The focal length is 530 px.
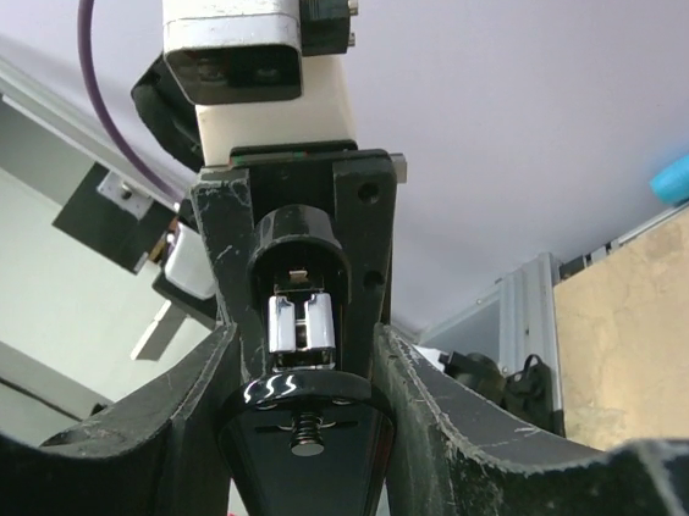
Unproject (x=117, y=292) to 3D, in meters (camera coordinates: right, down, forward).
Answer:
(-1.252, 0.189, 2.848)

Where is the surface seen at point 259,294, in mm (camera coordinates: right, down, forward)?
(-25, 11, 154)

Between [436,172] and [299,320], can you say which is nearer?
[299,320]

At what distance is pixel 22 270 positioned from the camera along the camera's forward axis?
8.538 ft

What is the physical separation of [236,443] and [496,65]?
23.96 inches

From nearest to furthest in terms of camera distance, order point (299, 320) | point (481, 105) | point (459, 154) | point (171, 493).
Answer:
point (171, 493) < point (299, 320) < point (481, 105) < point (459, 154)

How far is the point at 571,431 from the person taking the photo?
57.5 cm

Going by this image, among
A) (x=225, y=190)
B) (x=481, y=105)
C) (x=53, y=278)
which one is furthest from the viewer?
(x=53, y=278)

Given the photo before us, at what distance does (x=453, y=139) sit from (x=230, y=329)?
0.608 m

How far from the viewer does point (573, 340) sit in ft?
2.129

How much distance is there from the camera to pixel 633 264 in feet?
2.101

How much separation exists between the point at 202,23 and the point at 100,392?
9.092 ft

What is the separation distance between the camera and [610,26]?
570 millimetres

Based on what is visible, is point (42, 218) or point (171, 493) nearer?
point (171, 493)

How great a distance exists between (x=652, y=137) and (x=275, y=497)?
0.668 m

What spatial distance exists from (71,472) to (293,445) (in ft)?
0.202

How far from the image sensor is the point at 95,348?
8.662ft

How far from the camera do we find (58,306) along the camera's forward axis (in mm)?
2625

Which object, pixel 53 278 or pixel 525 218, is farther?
pixel 53 278

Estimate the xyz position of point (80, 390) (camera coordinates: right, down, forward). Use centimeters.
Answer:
(-132.0, 66.4, 254.4)

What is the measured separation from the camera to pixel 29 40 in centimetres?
71.1

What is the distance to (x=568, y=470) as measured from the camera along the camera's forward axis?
0.042 meters

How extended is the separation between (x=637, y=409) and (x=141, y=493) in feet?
1.862
